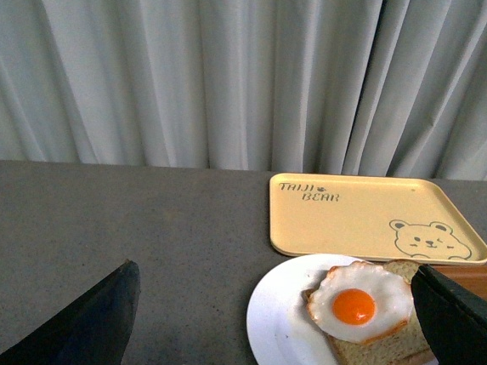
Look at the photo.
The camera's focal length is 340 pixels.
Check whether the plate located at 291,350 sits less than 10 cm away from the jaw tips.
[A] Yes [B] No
B

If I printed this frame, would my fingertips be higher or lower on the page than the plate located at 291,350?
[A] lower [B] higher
B

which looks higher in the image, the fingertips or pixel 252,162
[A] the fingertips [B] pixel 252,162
B

